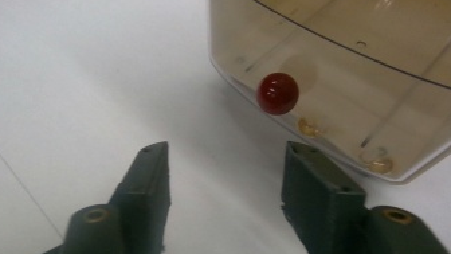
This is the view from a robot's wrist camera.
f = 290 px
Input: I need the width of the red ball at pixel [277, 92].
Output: I'd estimate 1.6cm.
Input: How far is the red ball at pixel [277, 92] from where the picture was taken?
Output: Depth: 11.5cm.
